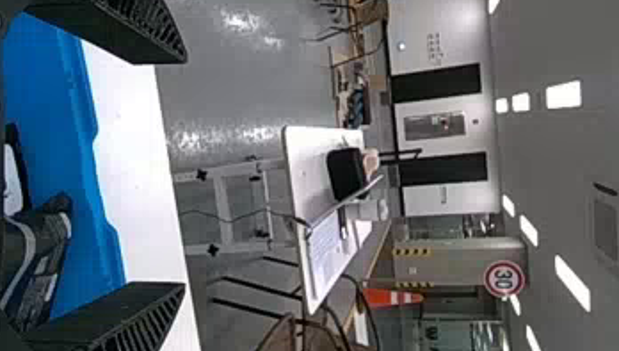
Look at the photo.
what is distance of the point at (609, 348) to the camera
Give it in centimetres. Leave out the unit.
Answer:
382.2
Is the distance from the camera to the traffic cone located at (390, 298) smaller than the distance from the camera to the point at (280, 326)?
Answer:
No
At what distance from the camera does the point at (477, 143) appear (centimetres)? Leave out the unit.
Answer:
769.3
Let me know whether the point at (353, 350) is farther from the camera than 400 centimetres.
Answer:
No
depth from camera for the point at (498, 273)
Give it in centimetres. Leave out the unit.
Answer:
464.6
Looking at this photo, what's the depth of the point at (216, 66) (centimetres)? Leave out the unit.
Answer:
230.1
